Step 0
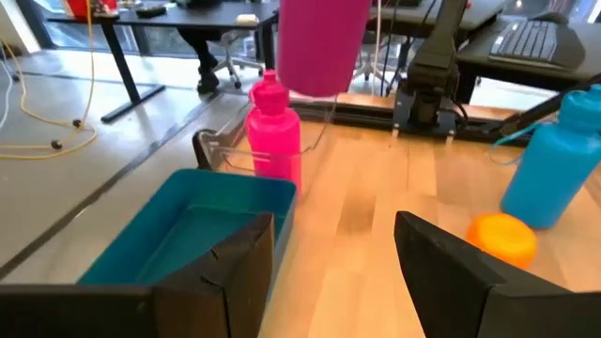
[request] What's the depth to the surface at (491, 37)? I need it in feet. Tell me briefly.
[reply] Its depth is about 3.1 feet.
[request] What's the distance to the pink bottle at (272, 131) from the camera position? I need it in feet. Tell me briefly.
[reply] I'd say 1.3 feet.
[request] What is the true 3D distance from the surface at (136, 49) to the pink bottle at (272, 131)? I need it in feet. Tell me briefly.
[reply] It comes to 13.3 feet.
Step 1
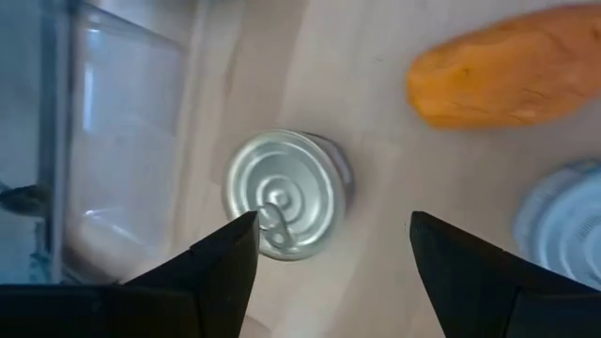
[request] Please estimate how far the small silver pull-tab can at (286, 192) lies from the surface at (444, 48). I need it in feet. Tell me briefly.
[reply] approx 0.4 feet
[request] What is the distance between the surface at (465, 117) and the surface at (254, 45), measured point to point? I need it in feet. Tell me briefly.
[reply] It's about 0.5 feet.
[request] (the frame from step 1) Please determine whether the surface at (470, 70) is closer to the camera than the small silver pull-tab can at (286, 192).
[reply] Yes
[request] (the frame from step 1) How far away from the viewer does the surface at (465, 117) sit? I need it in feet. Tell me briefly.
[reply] About 0.5 feet.
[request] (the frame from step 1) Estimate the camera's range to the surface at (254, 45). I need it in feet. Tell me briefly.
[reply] 0.7 feet, roughly.
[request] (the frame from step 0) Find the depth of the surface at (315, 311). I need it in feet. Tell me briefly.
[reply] I'd estimate 1.1 feet.
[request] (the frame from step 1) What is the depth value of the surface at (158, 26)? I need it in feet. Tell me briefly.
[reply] Approximately 0.8 feet.
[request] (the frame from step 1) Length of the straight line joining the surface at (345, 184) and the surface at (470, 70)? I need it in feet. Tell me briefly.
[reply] Close to 0.3 feet.
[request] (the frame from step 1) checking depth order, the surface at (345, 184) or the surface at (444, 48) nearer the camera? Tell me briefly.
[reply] Should be the surface at (444, 48).
